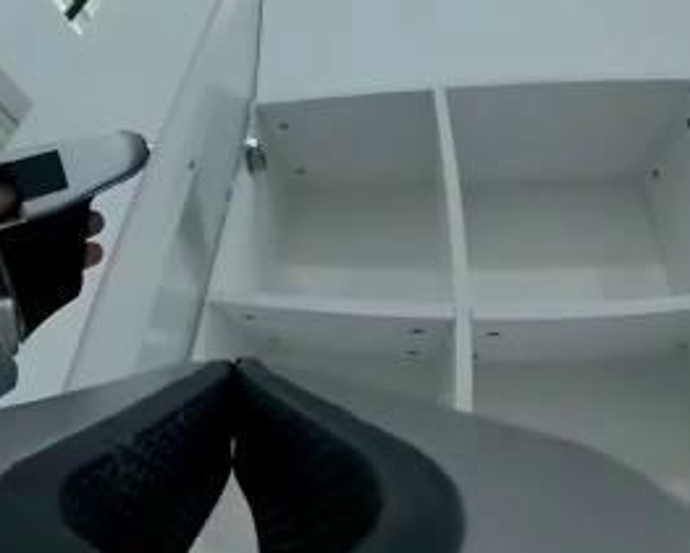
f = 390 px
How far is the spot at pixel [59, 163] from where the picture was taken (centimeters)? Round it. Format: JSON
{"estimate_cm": 14}

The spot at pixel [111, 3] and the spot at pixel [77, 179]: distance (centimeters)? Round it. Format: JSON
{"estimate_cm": 213}

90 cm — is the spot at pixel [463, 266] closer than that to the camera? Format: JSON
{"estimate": true}

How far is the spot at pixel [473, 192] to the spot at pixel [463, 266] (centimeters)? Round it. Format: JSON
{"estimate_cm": 37}

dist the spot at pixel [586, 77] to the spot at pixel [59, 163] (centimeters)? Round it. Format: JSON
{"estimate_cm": 65}

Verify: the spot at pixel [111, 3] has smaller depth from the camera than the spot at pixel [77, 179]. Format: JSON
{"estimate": false}

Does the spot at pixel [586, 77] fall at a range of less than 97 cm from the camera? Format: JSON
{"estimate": true}

